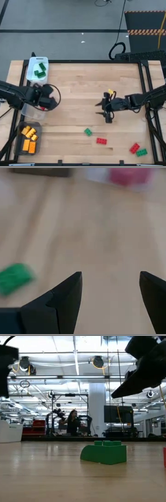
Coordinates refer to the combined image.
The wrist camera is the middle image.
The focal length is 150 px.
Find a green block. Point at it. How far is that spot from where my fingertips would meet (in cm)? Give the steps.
Where the fingertips would meet: at (110, 277), depth ≈ 10.9 cm
Green block: at (12, 278), depth ≈ 19.3 cm
Forward = object depth - fingertip depth = 19.3 - 10.9 = 8.4 cm
Right of the fingertips ≈ -11.9 cm
Down from the fingertips ≈ 1.5 cm
Total distance = √(forward² + right² + down²) = √(8.4² + (-11.9)² + 1.5²) = 14.6 cm
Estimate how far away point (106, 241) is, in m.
0.267
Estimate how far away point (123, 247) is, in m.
0.263
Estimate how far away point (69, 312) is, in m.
0.074
